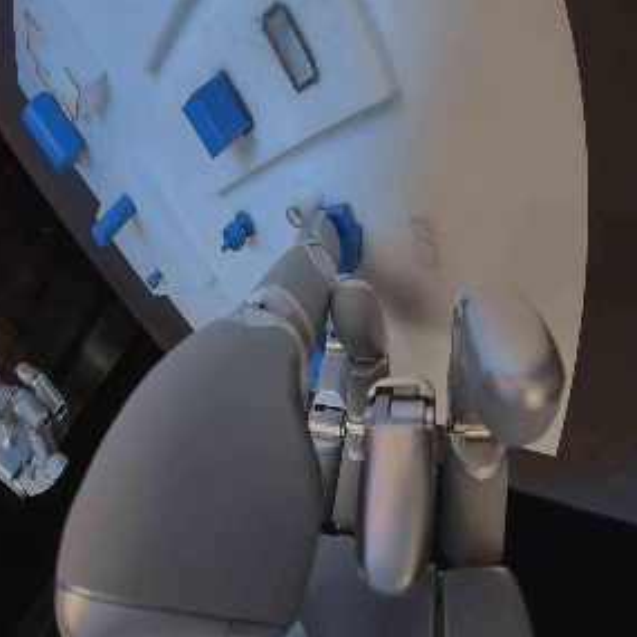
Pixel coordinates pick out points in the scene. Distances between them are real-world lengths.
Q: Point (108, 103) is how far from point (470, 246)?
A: Roughly 0.235 m
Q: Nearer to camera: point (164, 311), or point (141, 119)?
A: Point (141, 119)
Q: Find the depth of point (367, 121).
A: Roughly 0.107 m
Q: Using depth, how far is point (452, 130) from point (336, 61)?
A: Roughly 0.043 m
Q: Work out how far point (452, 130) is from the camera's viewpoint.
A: Roughly 0.094 m
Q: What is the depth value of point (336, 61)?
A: Roughly 0.089 m
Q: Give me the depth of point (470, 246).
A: Roughly 0.117 m
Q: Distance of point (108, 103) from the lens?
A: Roughly 0.162 m
